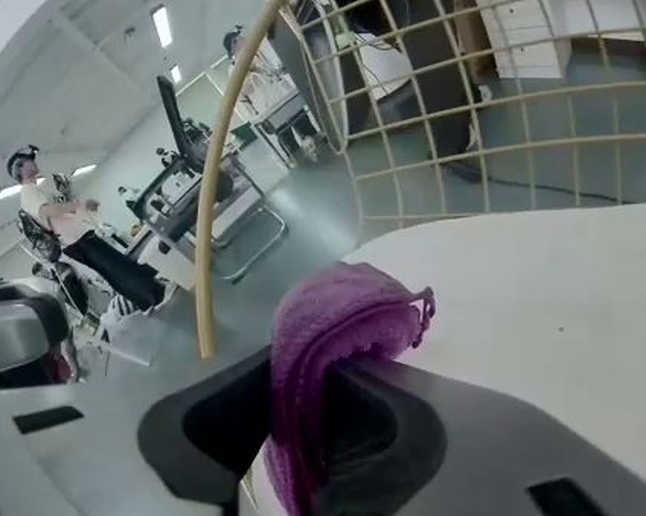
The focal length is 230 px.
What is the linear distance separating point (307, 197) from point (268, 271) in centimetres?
56.2

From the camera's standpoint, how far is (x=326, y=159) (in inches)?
63.68

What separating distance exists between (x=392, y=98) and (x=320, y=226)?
0.810m

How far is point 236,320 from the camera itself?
1001 millimetres

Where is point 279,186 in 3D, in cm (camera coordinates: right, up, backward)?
(-34.6, 57.7, -176.9)

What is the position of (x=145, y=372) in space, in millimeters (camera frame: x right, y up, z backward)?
(-1101, -764, -1160)

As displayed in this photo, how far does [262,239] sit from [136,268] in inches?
47.64

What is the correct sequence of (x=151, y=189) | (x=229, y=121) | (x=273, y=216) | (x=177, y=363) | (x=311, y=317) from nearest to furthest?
(x=311, y=317) → (x=229, y=121) → (x=151, y=189) → (x=177, y=363) → (x=273, y=216)

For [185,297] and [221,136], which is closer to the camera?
[221,136]

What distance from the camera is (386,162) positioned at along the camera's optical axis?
3.875 ft

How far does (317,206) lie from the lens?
126.6cm

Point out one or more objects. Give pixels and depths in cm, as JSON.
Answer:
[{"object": "purple cloth", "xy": [332, 308], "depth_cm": 8.6}]

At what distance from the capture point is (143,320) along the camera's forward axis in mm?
1632

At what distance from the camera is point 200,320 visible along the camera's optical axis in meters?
0.169

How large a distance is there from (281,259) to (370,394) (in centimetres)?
107.9

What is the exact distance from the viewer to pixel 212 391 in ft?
0.216

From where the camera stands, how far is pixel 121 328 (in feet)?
5.620

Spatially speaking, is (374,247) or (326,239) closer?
(374,247)
